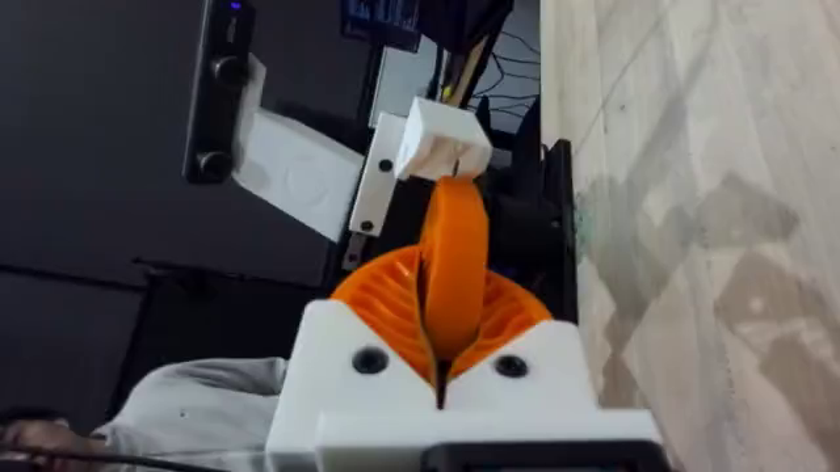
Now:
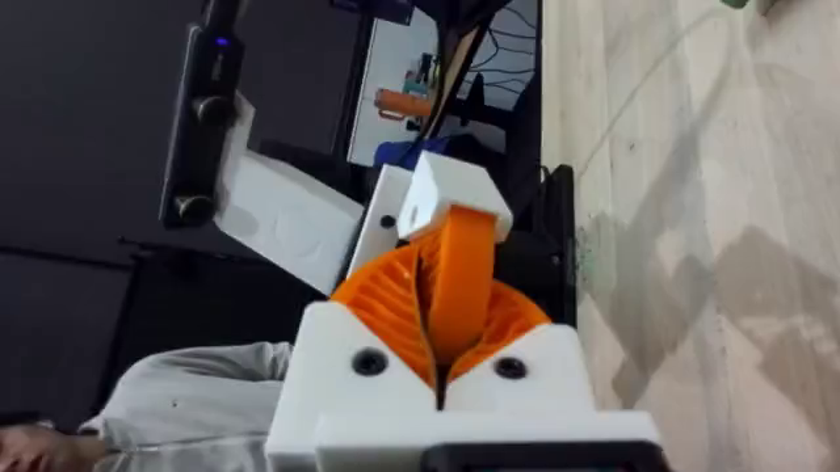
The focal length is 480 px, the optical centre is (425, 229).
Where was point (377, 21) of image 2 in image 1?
[386, 50]
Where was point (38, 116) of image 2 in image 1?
[61, 142]
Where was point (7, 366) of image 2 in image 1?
[18, 387]
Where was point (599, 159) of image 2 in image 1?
[595, 129]
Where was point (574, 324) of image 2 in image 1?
[574, 286]
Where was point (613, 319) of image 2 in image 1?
[611, 271]
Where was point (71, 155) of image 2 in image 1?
[90, 179]
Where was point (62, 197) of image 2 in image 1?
[79, 219]
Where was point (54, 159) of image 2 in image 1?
[74, 183]
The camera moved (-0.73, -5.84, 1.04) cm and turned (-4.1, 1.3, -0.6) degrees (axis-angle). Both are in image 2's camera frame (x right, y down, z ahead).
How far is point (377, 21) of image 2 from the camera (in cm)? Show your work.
In image 1: (386, 50)
Lens distortion: small
Without the rotation = (386, 50) rotated by (4.1, -1.3, 0.6) degrees = (376, 9)
Parallax in y = 9 − 21 = -12 px
Pixels from centre = 9 − 229 = -220 px
Depth = (focal length × move down − pixels from centre × move ahead) / parallax = (480 × (-5.84) − (-220) × 1.04) / (-12) = (-2803.2 − (-228.8)) / (-12) = -2574.4 / (-12) = 214.5 cm
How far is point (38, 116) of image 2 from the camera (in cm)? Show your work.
In image 1: (61, 142)
Lens distortion: small
Without the rotation = (61, 142) rotated by (4.1, -1.3, 0.6) degrees = (39, 100)
Parallax in y = 100 − 116 = -16 px
Pixels from centre = 100 − 229 = -129 px
Depth = (focal length × move down − pixels from centre × move ahead) / parallax = (480 × (-5.84) − (-129) × 1.04) / (-16) = (-2803.2 − (-134.16)) / (-16) = -2669.04 / (-16) = 166.8 cm
